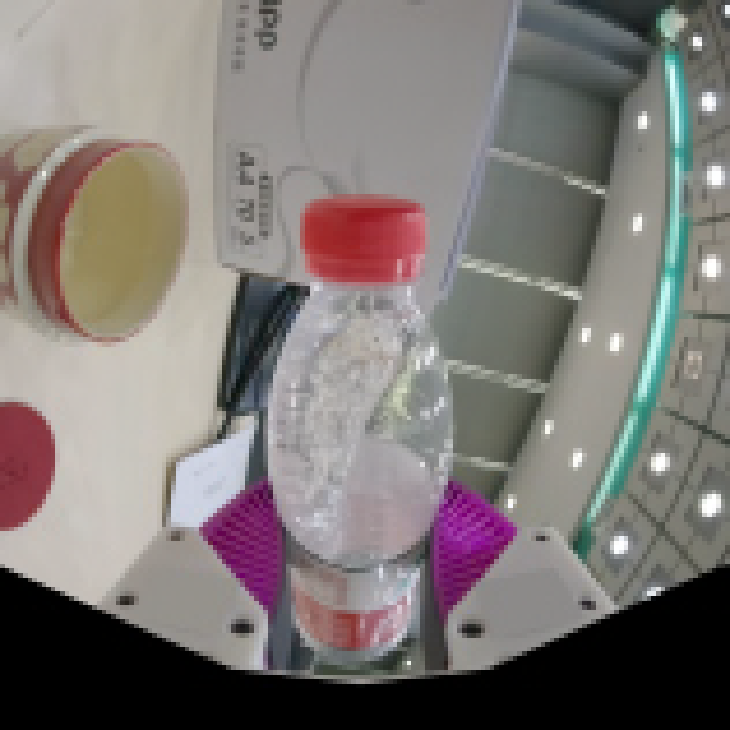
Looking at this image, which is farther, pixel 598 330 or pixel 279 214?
pixel 598 330

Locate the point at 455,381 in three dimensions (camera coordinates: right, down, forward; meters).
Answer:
(1.222, 0.235, 5.414)

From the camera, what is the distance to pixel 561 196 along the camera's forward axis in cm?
428.2

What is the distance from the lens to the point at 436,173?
0.265 meters

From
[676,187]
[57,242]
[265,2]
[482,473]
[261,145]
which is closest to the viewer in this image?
[57,242]

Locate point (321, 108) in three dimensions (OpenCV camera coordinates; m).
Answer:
(-0.032, -0.185, 0.250)

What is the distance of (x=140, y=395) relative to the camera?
0.308 meters

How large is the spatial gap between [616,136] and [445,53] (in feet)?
17.839

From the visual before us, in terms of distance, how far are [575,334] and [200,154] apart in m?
5.114

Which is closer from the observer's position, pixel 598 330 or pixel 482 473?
pixel 598 330

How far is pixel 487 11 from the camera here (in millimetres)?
174

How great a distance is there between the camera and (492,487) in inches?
232.48

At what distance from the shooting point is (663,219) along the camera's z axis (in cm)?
269.9

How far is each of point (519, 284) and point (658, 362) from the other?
2.406 m

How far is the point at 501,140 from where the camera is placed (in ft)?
13.610

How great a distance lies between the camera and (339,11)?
19.5 centimetres

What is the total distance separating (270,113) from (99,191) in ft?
0.667
